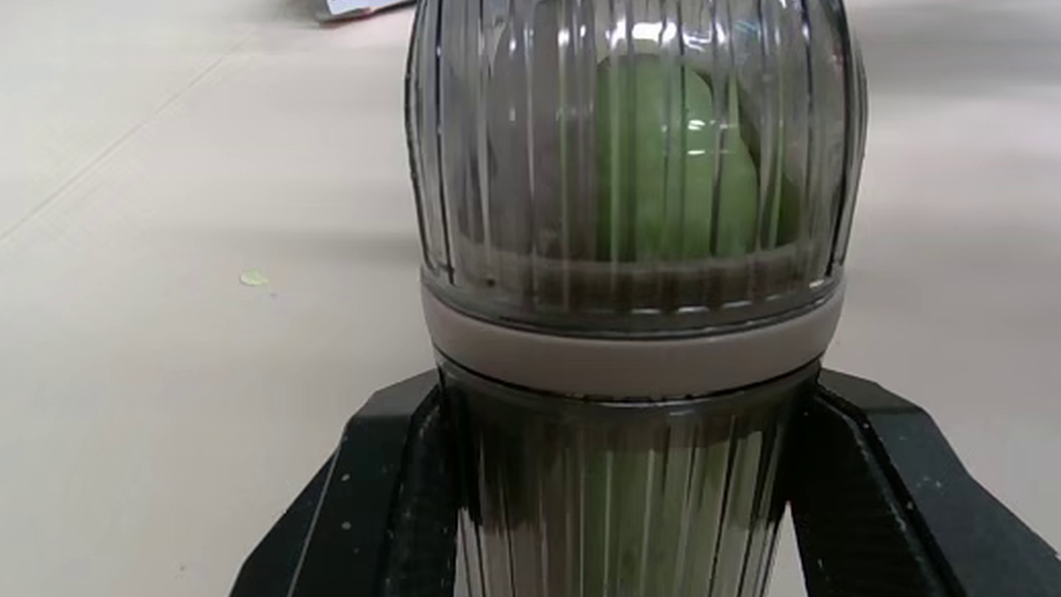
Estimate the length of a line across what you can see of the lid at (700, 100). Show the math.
Real span: about 4.4 cm
Edges: (407, 100), (863, 100)
Span in pixels = 863 - 407 = 456 px
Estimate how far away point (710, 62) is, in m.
0.071
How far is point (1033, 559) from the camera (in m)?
0.062
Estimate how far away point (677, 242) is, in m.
0.071
